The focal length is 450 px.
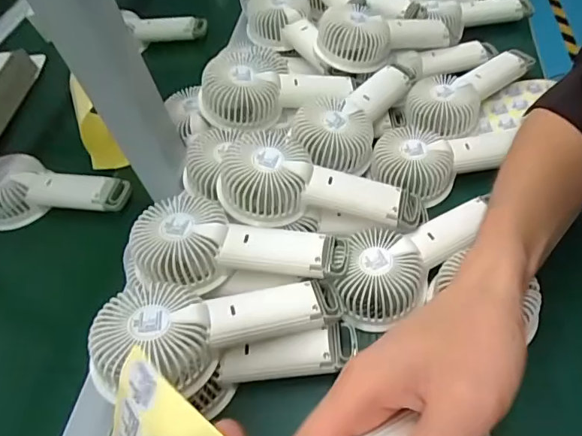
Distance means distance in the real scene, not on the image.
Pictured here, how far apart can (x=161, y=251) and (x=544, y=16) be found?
1.877 m

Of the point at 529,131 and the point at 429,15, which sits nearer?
the point at 529,131

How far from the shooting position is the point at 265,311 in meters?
0.345

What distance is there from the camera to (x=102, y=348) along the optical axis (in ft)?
1.022

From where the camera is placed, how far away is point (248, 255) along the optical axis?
37.4 cm

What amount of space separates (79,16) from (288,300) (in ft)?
0.845

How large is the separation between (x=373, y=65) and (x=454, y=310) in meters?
0.386

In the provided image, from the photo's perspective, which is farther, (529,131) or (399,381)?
(529,131)

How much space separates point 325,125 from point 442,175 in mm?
126

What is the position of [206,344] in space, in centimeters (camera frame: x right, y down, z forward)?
(-5.9, 9.0, 32.6)

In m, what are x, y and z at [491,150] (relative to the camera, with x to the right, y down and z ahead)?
(0.204, -0.069, 0.442)

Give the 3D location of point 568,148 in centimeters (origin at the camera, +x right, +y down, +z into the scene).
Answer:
(18.7, -4.7, 28.8)

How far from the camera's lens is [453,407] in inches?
6.44

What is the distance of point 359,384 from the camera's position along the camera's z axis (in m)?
0.182

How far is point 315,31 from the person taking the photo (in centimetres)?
56.1

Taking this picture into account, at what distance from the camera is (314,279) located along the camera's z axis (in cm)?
37.5

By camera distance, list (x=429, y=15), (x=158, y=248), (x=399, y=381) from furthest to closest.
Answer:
(x=429, y=15) → (x=158, y=248) → (x=399, y=381)

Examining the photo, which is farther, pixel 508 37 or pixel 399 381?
pixel 508 37

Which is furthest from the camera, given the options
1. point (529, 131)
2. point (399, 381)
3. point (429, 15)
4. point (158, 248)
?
point (429, 15)

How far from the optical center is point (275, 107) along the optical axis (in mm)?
490

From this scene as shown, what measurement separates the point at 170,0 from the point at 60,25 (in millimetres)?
866

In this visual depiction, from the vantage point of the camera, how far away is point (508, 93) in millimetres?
525

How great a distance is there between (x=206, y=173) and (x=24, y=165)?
0.238 m
